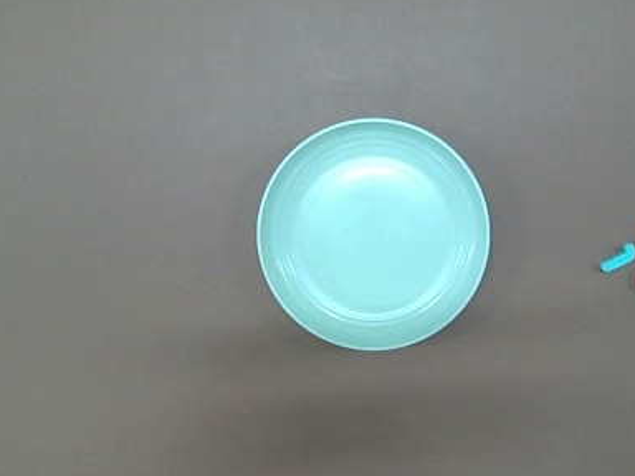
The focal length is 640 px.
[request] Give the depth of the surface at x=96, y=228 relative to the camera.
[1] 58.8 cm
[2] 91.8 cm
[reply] 1
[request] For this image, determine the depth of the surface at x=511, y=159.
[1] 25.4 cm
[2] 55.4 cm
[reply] 2
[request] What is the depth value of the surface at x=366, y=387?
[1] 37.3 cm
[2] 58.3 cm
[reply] 2
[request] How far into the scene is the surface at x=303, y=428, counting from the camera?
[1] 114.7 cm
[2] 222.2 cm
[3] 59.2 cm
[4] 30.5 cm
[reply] 3
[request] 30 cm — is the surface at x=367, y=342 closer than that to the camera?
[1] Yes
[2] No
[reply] 2
